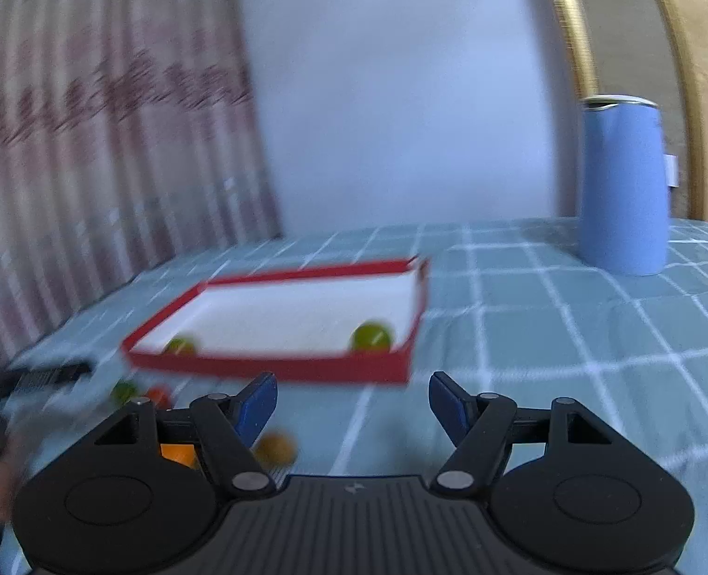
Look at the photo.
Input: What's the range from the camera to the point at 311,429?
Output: About 23 cm
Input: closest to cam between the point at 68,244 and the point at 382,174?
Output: The point at 68,244
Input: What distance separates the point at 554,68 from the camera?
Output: About 76 cm
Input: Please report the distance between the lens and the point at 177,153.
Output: About 107 cm
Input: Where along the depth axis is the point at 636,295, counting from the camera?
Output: About 30 cm
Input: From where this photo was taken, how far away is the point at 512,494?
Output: About 5 cm
